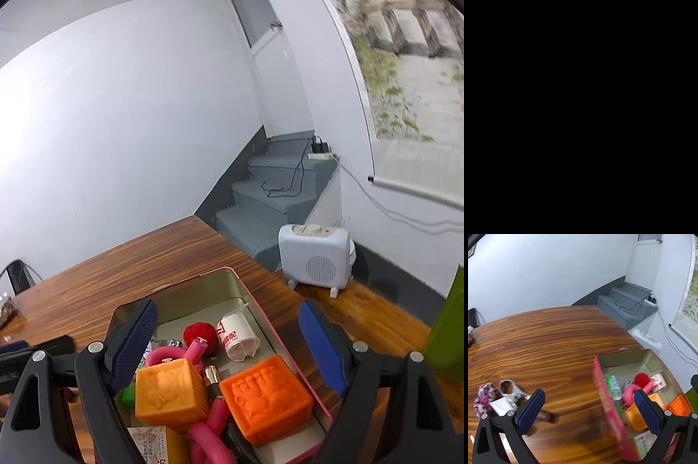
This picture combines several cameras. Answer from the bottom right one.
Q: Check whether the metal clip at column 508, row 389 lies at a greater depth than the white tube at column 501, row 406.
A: Yes.
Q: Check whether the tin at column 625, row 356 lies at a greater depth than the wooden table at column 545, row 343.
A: No.
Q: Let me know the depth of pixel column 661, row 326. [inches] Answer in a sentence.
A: The distance between the lens and pixel column 661, row 326 is 40 inches.
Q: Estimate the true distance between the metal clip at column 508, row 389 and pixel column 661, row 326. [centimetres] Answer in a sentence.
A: The direct distance between the metal clip at column 508, row 389 and pixel column 661, row 326 works out to 141 centimetres.
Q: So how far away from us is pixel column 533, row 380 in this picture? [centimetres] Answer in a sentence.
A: The camera is separated from pixel column 533, row 380 by 23 centimetres.
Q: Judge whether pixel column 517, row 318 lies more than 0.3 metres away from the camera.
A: Yes.
